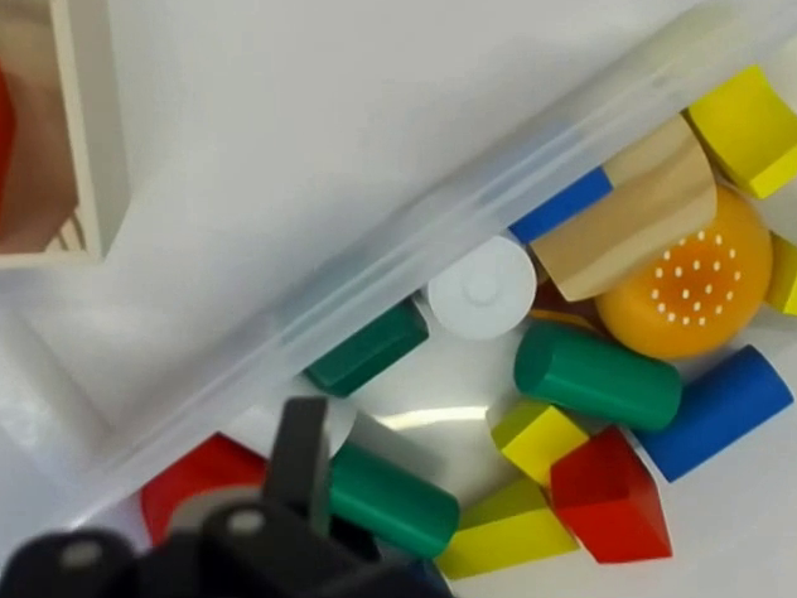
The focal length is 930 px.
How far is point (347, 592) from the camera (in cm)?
9.4
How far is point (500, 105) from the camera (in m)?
0.343
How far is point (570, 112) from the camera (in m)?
0.333
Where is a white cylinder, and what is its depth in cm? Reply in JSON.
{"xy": [481, 294], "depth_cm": 31.5}
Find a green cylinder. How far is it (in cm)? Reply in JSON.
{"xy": [380, 496], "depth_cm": 36.9}
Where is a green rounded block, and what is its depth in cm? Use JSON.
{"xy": [576, 372], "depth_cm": 35.7}
